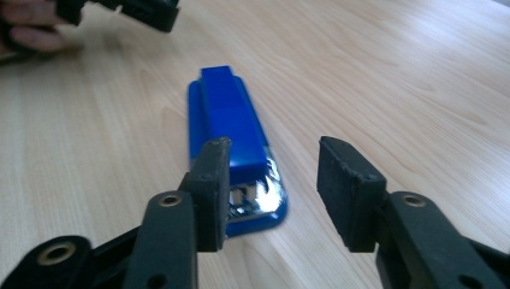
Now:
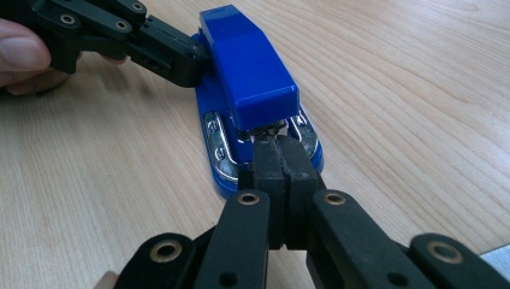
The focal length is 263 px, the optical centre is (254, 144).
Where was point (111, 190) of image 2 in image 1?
[103, 216]
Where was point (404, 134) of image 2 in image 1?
hidden
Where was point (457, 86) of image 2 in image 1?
[407, 155]
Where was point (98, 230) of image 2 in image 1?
hidden
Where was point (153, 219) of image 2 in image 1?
hidden
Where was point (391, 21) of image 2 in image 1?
[363, 90]
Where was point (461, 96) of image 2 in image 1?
[408, 165]
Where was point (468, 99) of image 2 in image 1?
[414, 168]
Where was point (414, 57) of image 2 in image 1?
[376, 125]
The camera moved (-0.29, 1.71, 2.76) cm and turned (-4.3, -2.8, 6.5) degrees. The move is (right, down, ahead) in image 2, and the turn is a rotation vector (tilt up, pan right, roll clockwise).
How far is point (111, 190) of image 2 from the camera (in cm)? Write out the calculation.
In image 1: (103, 216)
Lens distortion: small
Corrected for the turn = (103, 216) rotated by (4.3, 2.8, -6.5) degrees = (130, 209)
Disparity in x = 130 - 111 = 19 px
Pixels from centre = 130 - 254 = -124 px
Depth = (focal length * move right - pixels from centre * move ahead) / disparity = (263 * (-0.29) - (-124) * 2.76) / 19 = (-76.27 - (-342.24)) / 19 = 265.97 / 19 = 14.0 cm
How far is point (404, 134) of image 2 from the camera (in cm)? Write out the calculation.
In image 1: hidden, so can't triangulate
Depth by eye ≈ 14.5 cm
